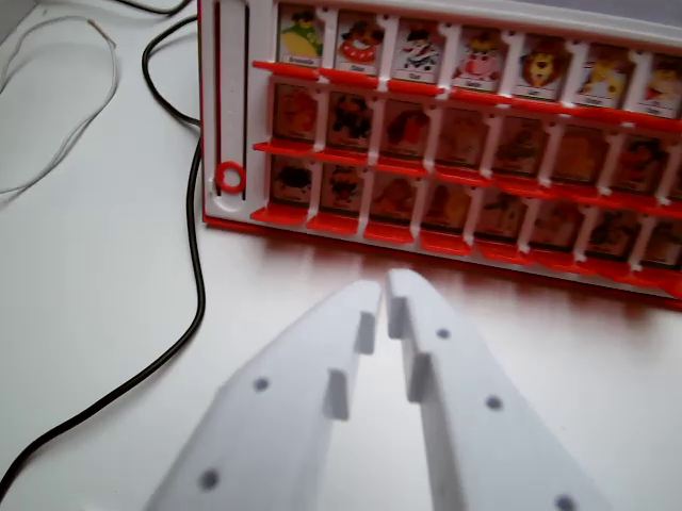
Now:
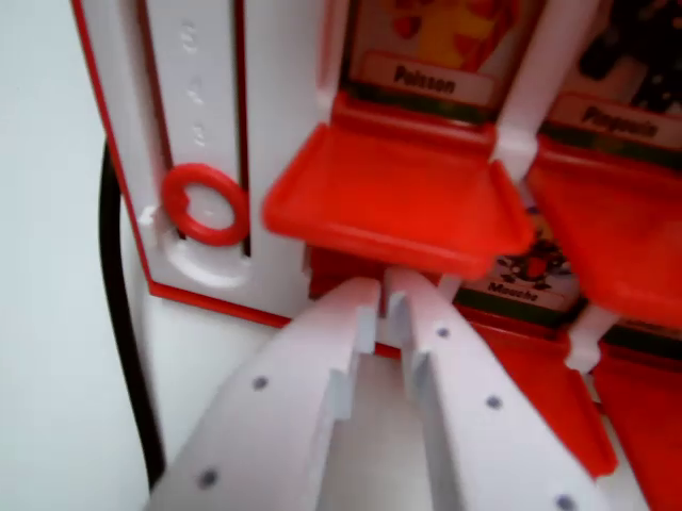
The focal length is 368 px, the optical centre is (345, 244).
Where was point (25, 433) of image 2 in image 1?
[135, 286]
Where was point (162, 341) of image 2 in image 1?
[203, 244]
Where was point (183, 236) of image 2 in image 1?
[220, 193]
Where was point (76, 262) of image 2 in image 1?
[164, 216]
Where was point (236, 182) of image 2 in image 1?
[242, 166]
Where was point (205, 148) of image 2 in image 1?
[233, 155]
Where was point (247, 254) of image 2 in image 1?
[244, 199]
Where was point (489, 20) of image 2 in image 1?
[309, 118]
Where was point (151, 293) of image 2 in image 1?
[203, 220]
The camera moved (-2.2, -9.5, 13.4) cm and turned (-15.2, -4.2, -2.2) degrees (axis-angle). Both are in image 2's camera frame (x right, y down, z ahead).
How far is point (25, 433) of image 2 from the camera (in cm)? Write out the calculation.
Same point in image 1: (135, 286)
Lens distortion: small
Without the rotation = (135, 286) rotated by (15.2, 4.2, 2.2) degrees = (168, 181)
Parallax in y = 181 - 433 = -252 px
Pixels from centre = 181 - 244 = -63 px
Depth = (focal length · move down - pixels from centre · move ahead) / parallax = (368 · (-9.5) - (-63) · 13.4) / (-252) = (-3496 - (-844.2)) / (-252) = -2651.8 / (-252) = 10.5 cm
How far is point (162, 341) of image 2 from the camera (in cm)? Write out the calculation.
Same point in image 1: (203, 244)
Lens distortion: small
Without the rotation = (203, 244) rotated by (15.2, 4.2, 2.2) degrees = (231, 140)
Parallax in y = 140 - 341 = -201 px
Pixels from centre = 140 - 244 = -104 px
Depth = (focal length · move down - pixels from centre · move ahead) / parallax = (368 · (-9.5) - (-104) · 13.4) / (-201) = (-3496 - (-1393.6)) / (-201) = -2102.4 / (-201) = 10.5 cm
